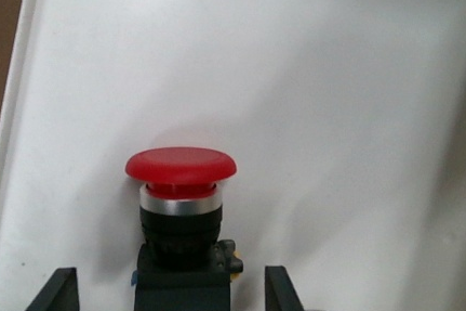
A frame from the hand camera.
The gripper needs to line up with the button @ (180, 249); what side-to-side move does that take? Reply in plain English.
4 mm to the right to line up with the button @ (180, 249).
wrist view, fingers at the button @ (180, 249), up or down? Answer in a sentence.
It has to go up to point at the button @ (180, 249).
